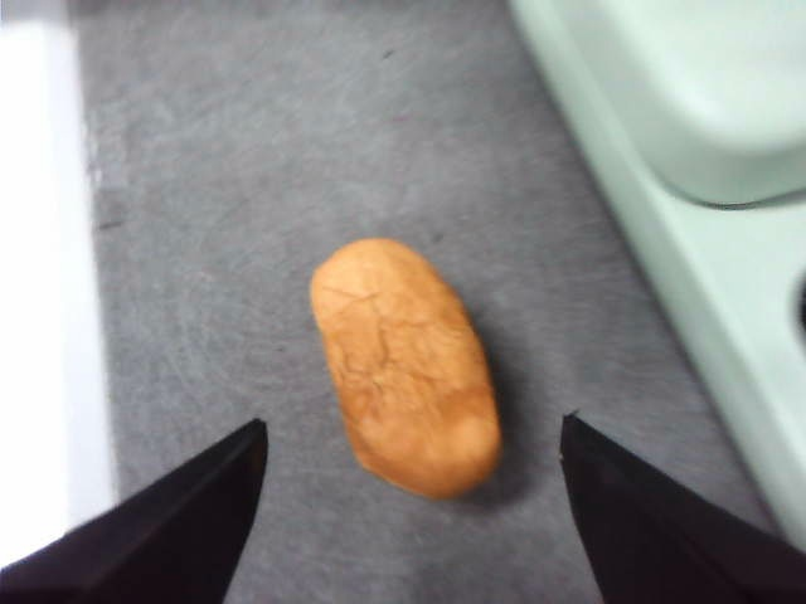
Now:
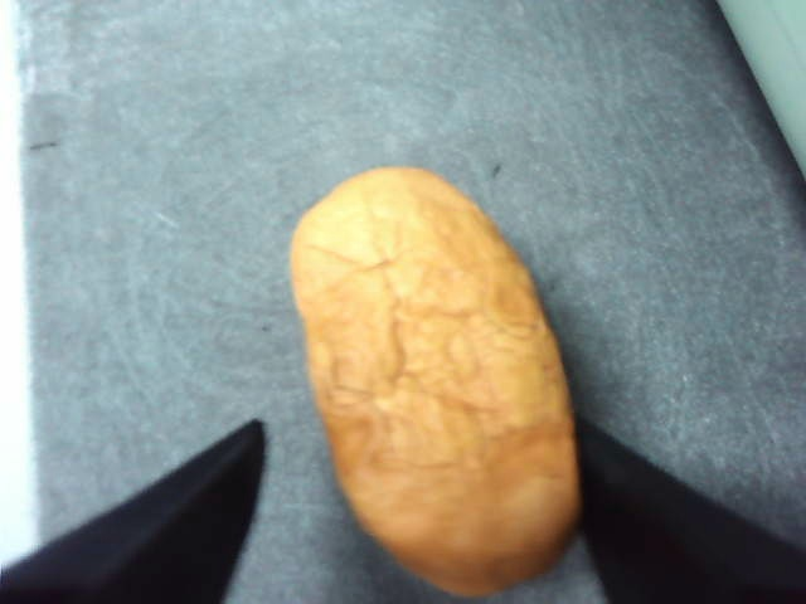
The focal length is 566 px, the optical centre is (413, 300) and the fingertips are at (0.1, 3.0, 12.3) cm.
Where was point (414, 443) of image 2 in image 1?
[398, 400]
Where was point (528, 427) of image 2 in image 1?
[465, 389]
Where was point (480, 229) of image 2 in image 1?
[429, 274]
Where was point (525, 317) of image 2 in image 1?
[459, 325]
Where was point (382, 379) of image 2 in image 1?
[375, 364]
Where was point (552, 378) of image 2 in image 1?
[477, 360]
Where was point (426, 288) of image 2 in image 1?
[399, 310]
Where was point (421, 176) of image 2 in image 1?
[390, 243]
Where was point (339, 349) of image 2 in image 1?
[347, 348]
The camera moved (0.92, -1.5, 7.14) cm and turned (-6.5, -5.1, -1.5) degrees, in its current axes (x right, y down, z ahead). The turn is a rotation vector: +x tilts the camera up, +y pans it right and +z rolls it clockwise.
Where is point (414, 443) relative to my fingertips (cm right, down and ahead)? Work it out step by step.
Match in image 1: (398, 400)
Lens distortion: small
Corrected for the turn = (398, 400) rotated by (6.5, 5.1, 1.5) degrees = (447, 335)
Parallax in y = 335 - 443 = -108 px
Pixels from centre = 335 - 300 = 35 px
Depth = (focal length · move down - pixels from centre · move ahead) / parallax = (566 · (-1.5) - 35 · 7.14) / (-108) = (-849 - 249.9) / (-108) = -1098.9 / (-108) = 10.2 cm
Right of the camera = (x - centre x) · depth / focal length = (414 - 413) · 10.2 / 566 = 0.0 cm
Down from the camera = (y - centre y) · depth / focal length = (443 - 300) · 10.2 / 566 = 2.6 cm
Offset = (right, down, depth) - fingertips = (0.0, 2.6, 10.2) - (0.1, 3.0, 12.3) = (-0.1, -0.4, -2.1) cm
Between the fingers? maybe
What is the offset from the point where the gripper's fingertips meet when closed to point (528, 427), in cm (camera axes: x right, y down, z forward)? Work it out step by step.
Match in image 1: (465, 389)
Lens distortion: small
Corrected for the turn = (465, 389) rotated by (6.5, 5.1, 1.5) degrees = (514, 327)
Parallax in y = 327 - 427 = -100 px
Pixels from centre = 327 - 300 = 27 px
Depth = (focal length · move down - pixels from centre · move ahead) / parallax = (566 · (-1.5) - 27 · 7.14) / (-100) = (-849 - 192.78) / (-100) = -1041.78 / (-100) = 10.4 cm
Right of the camera = (x - centre x) · depth / focal length = (528 - 413) · 10.4 / 566 = 2.1 cm
Down from the camera = (y - centre y) · depth / focal length = (427 - 300) · 10.4 / 566 = 2.3 cm
Offset = (right, down, depth) - fingertips = (2.1, 2.3, 10.4) - (0.1, 3.0, 12.3) = (2.0, -0.7, -1.9) cm
Between the fingers? maybe
